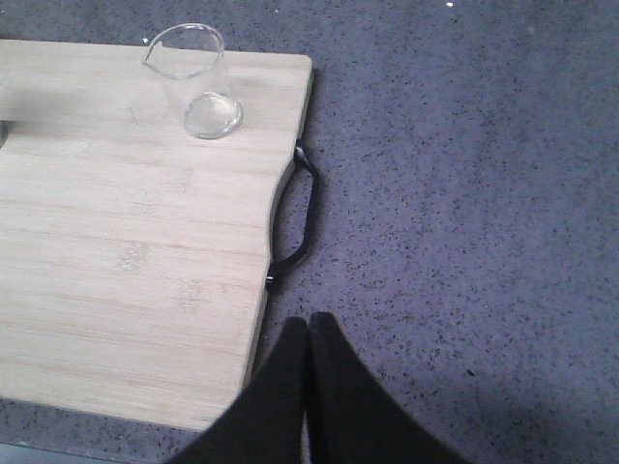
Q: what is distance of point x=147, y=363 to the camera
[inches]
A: Point x=147, y=363 sits about 10.2 inches away.
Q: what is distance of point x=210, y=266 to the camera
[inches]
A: Point x=210, y=266 sits about 11.3 inches away.
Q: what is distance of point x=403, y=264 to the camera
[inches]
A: Point x=403, y=264 sits about 11.7 inches away.
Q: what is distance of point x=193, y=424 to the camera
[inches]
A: Point x=193, y=424 sits about 9.5 inches away.
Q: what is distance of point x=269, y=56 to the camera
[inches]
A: Point x=269, y=56 sits about 14.8 inches away.
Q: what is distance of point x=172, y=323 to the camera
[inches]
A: Point x=172, y=323 sits about 10.6 inches away.
